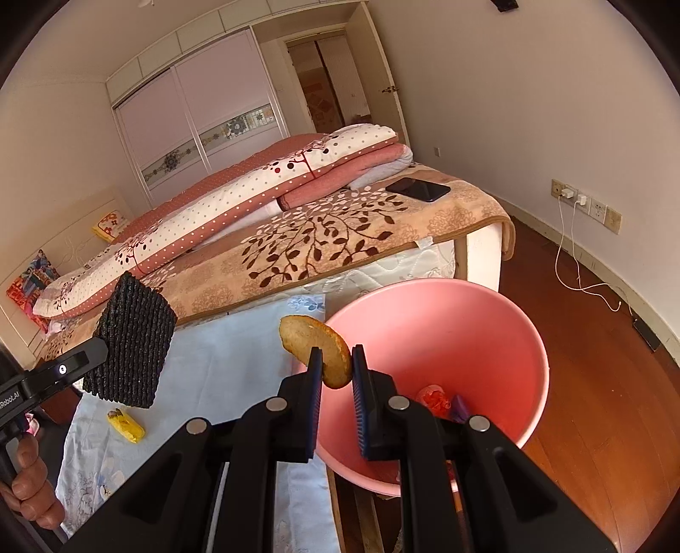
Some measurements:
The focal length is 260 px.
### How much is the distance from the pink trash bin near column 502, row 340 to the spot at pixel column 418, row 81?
88.6 inches.

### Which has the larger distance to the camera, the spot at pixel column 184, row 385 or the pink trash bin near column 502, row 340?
The spot at pixel column 184, row 385.

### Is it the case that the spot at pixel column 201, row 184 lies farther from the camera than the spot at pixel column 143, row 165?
No.

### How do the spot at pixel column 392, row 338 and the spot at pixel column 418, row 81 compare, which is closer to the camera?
The spot at pixel column 392, row 338.

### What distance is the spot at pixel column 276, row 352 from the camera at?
11.8 inches.

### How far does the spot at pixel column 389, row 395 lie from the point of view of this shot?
3.3 inches.

